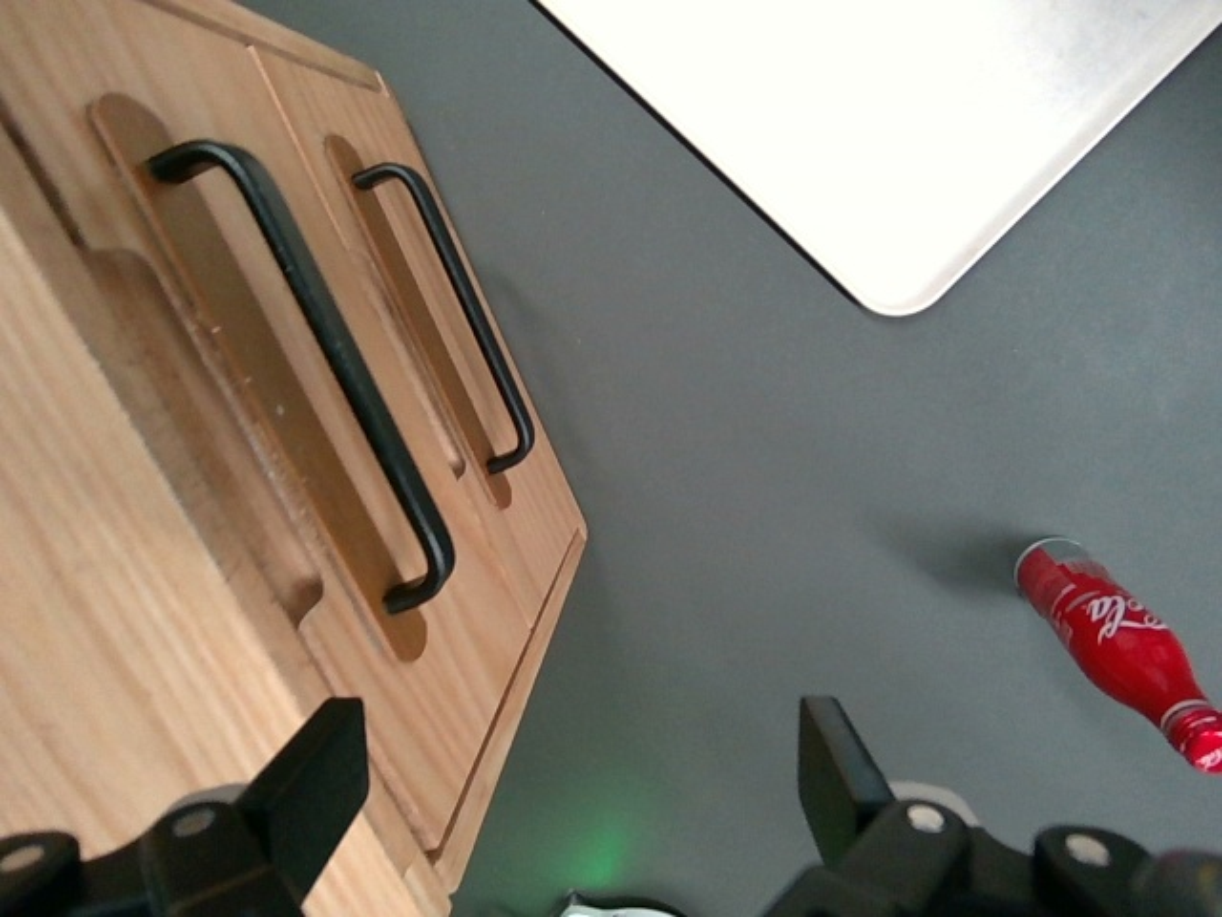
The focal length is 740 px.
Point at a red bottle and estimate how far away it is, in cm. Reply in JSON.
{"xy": [1117, 652], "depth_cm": 41.0}
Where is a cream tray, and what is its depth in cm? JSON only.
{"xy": [896, 115], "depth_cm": 44.5}
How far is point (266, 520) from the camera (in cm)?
22.8
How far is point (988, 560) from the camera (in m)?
0.53
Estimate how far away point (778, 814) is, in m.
0.62
